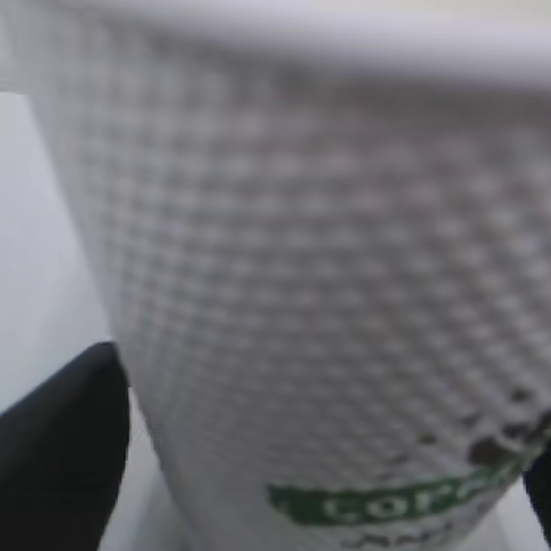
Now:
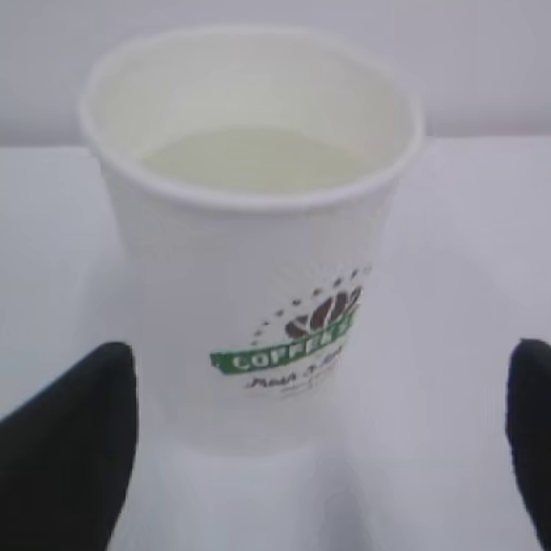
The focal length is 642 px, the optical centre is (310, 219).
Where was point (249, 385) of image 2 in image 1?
[350, 543]
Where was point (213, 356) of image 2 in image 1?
[278, 492]
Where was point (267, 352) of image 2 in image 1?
[408, 494]
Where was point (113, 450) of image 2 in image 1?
on the gripper
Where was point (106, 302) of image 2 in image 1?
[95, 314]
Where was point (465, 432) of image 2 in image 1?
out of view
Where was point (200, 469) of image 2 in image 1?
out of view
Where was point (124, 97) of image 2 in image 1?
out of view
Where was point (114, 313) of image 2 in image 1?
[105, 332]
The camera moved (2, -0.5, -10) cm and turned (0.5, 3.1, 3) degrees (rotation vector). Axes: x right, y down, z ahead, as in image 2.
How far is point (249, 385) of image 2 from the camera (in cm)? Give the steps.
Same point in image 1: (350, 543)
Lens distortion: small
Corrected for the turn = (350, 543) rotated by (-0.5, -3.1, -3) degrees = (332, 548)
Parallax in y = 548 − 385 = 163 px
Pixels from centre = 548 − 219 = 329 px
Depth = (focal length × move down − pixels from centre × move ahead) ÷ parallax = (642 × (-0.5) − 329 × (-10)) ÷ 163 = (-321 − (-3290)) ÷ 163 = 2969 ÷ 163 = 18.2 cm
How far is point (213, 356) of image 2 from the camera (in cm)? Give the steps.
Same point in image 1: (278, 492)
Lens distortion: small
Corrected for the turn = (278, 492) rotated by (-0.5, -3.1, -3) degrees = (257, 502)
Parallax in y = 502 − 356 = 146 px
Pixels from centre = 502 − 219 = 283 px
Depth = (focal length × move down − pixels from centre × move ahead) ÷ parallax = (642 × (-0.5) − 283 × (-10)) ÷ 146 = (-321 − (-2830)) ÷ 146 = 2509 ÷ 146 = 17.2 cm
